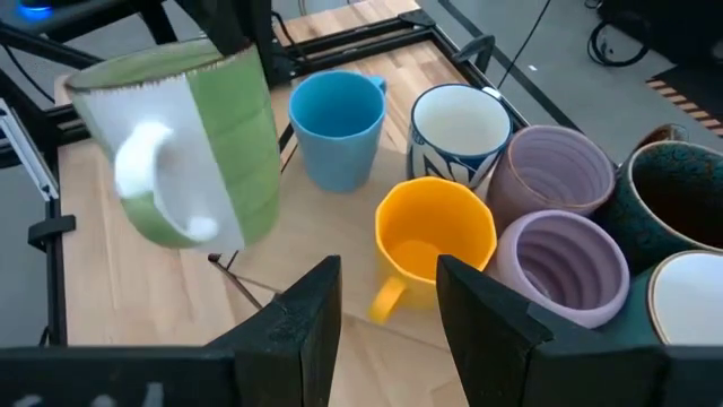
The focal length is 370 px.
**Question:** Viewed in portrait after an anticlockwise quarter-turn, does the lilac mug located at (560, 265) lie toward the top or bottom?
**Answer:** top

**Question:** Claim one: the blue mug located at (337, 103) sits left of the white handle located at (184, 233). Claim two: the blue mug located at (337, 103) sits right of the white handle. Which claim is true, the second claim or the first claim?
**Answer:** the second claim

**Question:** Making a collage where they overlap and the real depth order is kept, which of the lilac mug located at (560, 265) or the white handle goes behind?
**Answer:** the lilac mug

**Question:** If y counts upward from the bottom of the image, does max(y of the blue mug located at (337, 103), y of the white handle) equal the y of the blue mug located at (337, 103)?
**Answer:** yes

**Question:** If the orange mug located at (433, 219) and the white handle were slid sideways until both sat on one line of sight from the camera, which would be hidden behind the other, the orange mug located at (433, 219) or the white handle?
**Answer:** the orange mug

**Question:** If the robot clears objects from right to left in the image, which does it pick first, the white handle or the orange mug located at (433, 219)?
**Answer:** the orange mug

